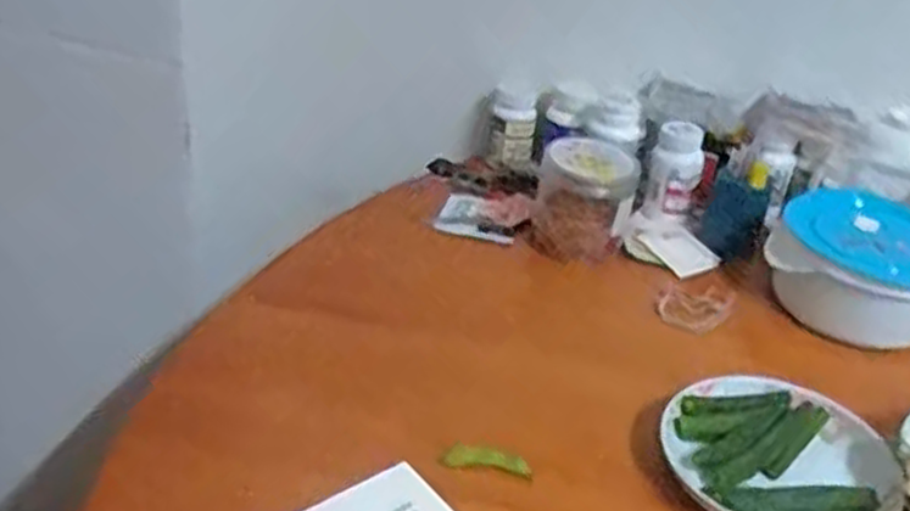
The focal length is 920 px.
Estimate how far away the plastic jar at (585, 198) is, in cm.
82.0
